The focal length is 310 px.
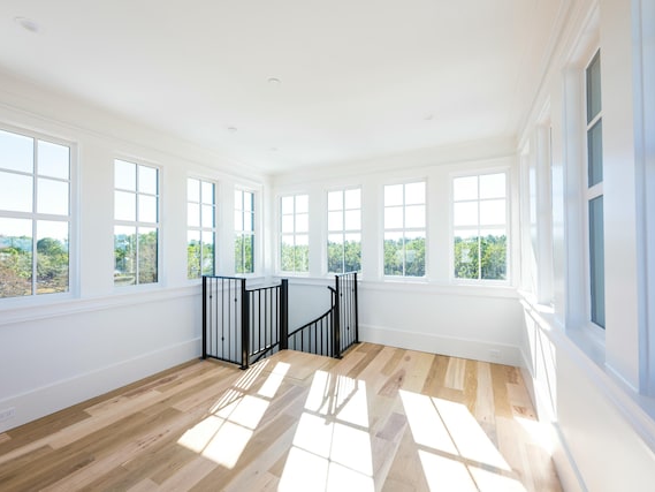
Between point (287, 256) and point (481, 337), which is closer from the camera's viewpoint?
point (481, 337)

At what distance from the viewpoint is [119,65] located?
2234 millimetres

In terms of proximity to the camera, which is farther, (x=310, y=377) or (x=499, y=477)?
(x=310, y=377)

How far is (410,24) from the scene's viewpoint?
1943mm

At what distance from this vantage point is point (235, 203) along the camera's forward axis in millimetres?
4785

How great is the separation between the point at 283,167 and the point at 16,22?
138 inches

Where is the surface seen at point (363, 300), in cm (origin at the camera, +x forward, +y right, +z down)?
(470, 51, 80)

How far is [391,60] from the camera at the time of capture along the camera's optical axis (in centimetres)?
229

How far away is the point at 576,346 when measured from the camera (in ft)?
5.48

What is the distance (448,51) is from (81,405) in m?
4.16

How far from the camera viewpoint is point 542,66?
2.35 meters

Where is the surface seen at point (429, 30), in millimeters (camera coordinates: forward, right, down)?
(2003, 634, -1348)

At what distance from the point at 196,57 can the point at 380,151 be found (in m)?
2.73

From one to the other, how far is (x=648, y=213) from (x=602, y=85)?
2.01 ft

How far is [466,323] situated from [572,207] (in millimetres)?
2482

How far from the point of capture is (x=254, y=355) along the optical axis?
13.4 ft

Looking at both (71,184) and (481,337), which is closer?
(71,184)

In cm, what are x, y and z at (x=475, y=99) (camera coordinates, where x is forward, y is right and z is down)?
(295, 135, -134)

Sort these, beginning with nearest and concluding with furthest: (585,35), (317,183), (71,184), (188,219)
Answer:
(585,35)
(71,184)
(188,219)
(317,183)

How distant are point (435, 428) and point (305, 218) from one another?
362cm

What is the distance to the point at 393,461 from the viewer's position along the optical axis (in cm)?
207

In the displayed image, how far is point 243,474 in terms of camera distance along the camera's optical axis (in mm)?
1917

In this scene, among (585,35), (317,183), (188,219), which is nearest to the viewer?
(585,35)
